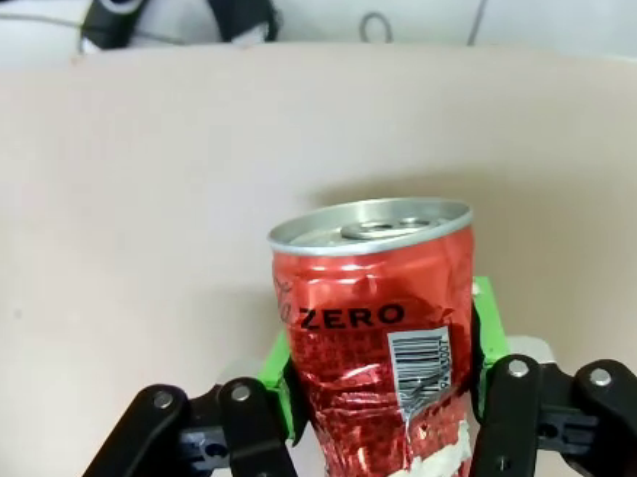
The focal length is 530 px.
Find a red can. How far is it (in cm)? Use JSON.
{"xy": [373, 274], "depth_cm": 10.9}
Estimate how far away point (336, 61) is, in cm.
14.7
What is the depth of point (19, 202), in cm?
15.6
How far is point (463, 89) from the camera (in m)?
0.147
